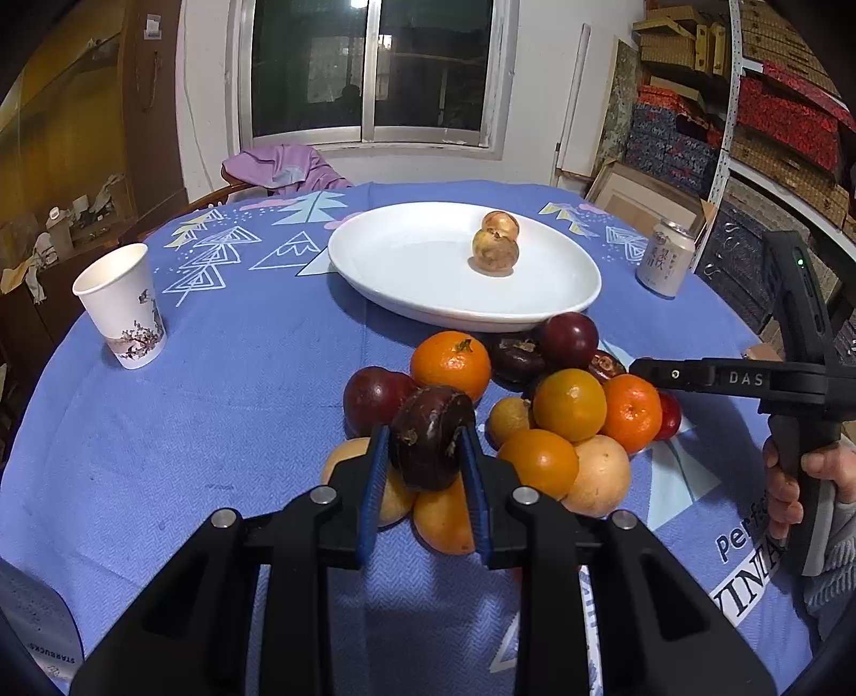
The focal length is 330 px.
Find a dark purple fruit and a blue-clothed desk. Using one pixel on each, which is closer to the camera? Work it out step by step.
Dark purple fruit: pixel (431, 437), depth: about 10.9 cm
Blue-clothed desk: pixel (214, 429), depth: about 16.6 cm
Compare the depths: 10.9 < 16.6
Closer to the camera: dark purple fruit
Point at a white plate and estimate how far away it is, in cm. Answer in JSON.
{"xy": [418, 284], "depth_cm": 28.1}
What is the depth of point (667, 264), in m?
0.309
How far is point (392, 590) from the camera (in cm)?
11.6
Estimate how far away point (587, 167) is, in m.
1.299
